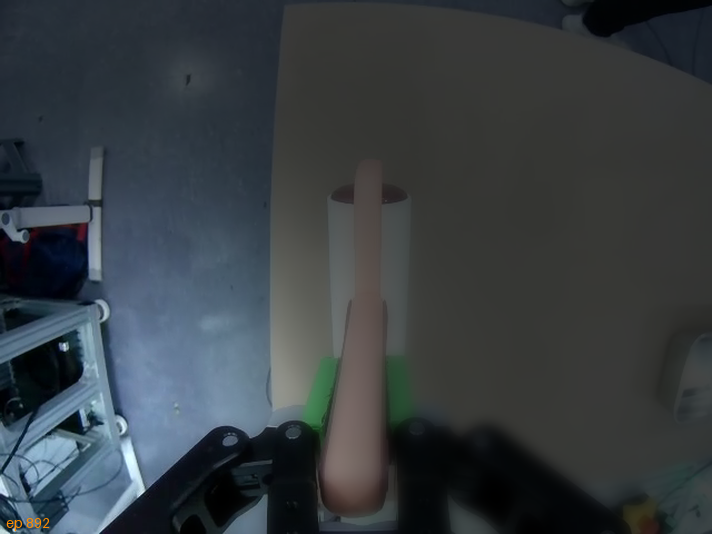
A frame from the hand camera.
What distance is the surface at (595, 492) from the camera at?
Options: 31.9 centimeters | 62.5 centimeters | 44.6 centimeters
62.5 centimeters
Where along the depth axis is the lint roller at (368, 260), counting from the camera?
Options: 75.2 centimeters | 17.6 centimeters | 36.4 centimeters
17.6 centimeters
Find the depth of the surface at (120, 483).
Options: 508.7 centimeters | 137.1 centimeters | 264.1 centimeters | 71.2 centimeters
137.1 centimeters
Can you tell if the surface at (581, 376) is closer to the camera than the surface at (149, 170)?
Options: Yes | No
Yes
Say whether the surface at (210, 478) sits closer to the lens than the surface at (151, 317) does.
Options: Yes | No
Yes
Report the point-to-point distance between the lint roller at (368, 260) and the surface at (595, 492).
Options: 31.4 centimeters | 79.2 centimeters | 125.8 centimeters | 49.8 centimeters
79.2 centimeters
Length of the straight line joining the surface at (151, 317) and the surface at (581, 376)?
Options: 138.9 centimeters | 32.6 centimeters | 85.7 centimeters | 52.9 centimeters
138.9 centimeters
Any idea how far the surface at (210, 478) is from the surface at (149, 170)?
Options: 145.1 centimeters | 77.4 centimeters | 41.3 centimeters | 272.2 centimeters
145.1 centimeters
